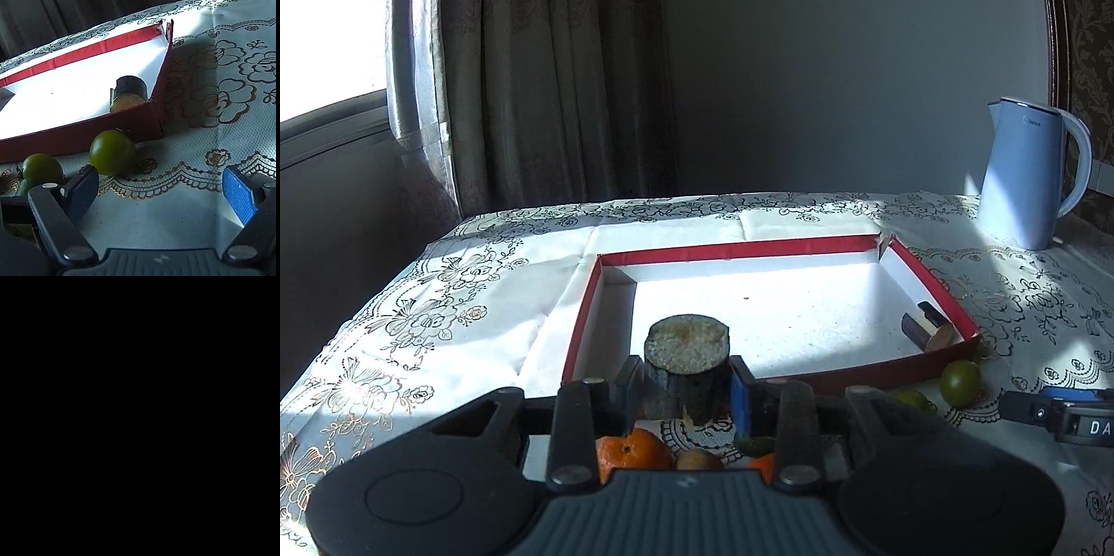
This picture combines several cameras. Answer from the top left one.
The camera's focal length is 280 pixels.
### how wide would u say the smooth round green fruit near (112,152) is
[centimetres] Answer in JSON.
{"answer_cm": 3.5}

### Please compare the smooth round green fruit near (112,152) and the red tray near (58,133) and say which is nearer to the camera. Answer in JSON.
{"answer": "smooth round green fruit"}

